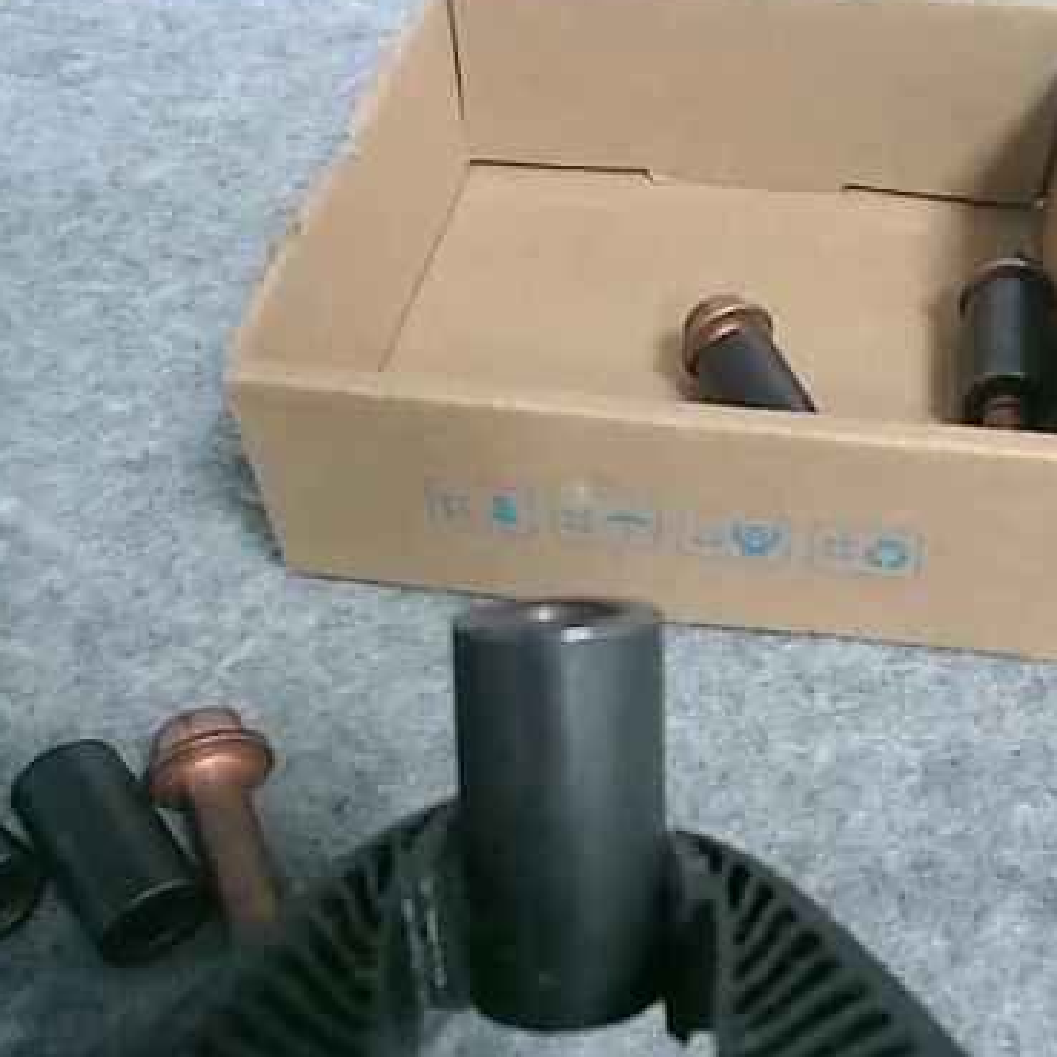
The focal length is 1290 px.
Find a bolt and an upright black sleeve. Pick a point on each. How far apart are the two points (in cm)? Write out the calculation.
Bolt: at (213, 789), depth ≈ 20.5 cm
Upright black sleeve: at (557, 789), depth ≈ 11.6 cm
Difference in the image plane ≈ 6.2 cm
Depth difference = 20.5 - 11.6 = 8.9 cm
Straight-line distance = sqrt(difference in the image plane^2 + depth difference^2) = sqrt(6.2^2 + 8.9^2) = 10.8 cm
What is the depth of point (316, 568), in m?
0.246
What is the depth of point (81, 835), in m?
0.197
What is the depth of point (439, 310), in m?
0.301
